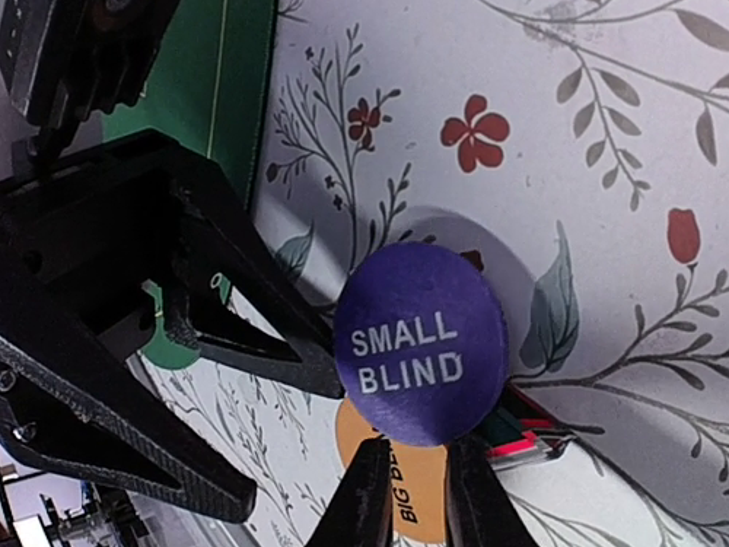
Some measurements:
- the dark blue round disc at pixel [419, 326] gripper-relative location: 0.0cm to the right, then 1.9cm up, then 2.1cm forward
